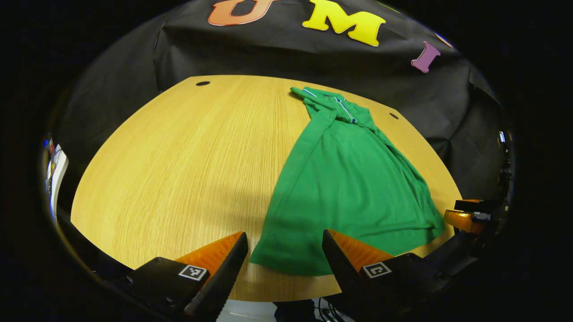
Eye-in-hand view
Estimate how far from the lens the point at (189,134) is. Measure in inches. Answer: 8.2
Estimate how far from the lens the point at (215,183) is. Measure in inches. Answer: 6.5
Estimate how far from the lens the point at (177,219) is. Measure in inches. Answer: 4.8
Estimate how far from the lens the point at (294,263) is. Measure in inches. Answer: 4.6
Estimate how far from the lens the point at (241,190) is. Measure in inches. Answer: 6.6
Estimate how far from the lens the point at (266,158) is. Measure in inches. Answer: 8.1
